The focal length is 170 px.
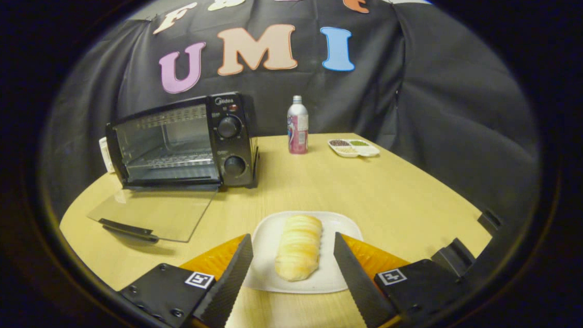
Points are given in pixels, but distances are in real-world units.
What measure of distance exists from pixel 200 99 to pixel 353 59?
2.505 feet

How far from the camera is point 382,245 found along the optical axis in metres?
0.177

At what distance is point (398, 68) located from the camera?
2.132 ft

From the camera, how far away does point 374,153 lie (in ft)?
1.621

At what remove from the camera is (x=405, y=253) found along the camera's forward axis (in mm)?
153

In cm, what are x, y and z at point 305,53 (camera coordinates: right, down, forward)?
(6.1, -58.4, 61.8)

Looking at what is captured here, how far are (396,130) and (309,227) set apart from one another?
0.909m

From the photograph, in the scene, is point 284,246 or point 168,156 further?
point 168,156

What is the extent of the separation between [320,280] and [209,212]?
0.218 meters

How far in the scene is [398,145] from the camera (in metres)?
0.824

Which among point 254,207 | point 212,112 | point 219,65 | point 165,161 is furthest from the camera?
point 219,65

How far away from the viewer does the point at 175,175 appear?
309 mm

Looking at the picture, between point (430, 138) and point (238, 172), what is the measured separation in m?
0.852

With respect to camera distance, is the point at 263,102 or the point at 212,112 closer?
the point at 212,112

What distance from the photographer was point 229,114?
0.252 m

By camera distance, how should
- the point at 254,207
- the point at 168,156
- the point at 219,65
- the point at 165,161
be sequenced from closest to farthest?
the point at 254,207, the point at 165,161, the point at 168,156, the point at 219,65

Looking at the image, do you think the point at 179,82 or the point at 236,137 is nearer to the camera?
the point at 236,137

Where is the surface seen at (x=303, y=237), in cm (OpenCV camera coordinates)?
(1.3, 9.5, 17.5)

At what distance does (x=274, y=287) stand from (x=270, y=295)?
0.43 inches

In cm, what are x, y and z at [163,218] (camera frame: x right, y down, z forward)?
(-23.4, 10.8, 22.6)

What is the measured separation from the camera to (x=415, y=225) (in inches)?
7.95

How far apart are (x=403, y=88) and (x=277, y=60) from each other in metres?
0.689

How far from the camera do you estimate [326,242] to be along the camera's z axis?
193mm
